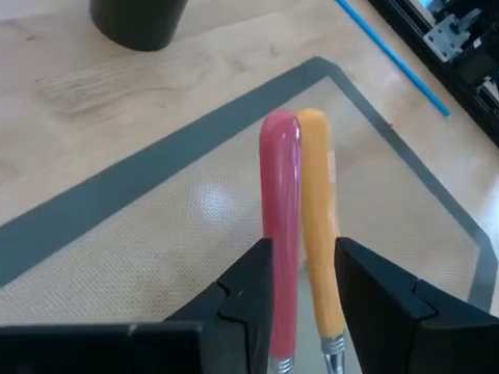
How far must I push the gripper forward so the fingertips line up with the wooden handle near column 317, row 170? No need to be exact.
3 cm

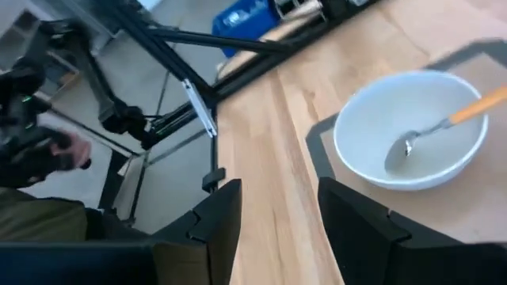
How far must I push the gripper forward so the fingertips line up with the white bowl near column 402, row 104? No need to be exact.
23 cm

